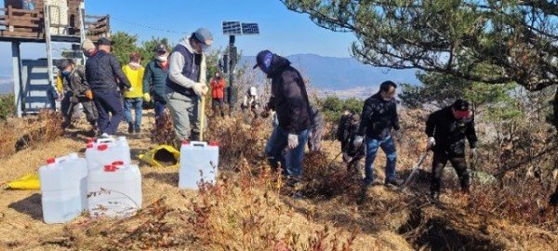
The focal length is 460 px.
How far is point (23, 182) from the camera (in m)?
5.07
